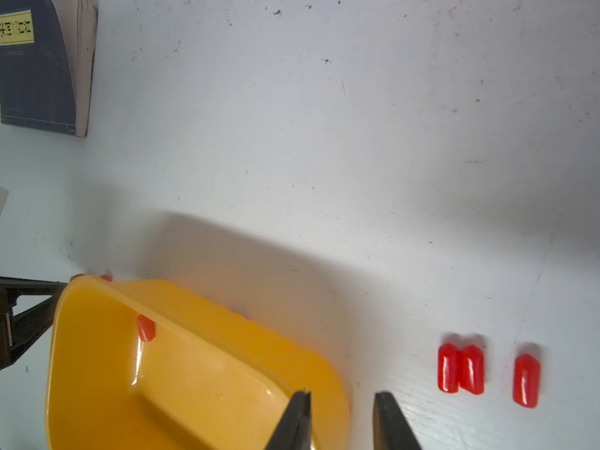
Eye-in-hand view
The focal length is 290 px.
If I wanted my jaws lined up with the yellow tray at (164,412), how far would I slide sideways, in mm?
Close to 159 mm to the left.

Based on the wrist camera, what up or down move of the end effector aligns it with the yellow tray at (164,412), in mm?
Target offset 164 mm down.

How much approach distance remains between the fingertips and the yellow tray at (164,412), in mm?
Around 112 mm to go.

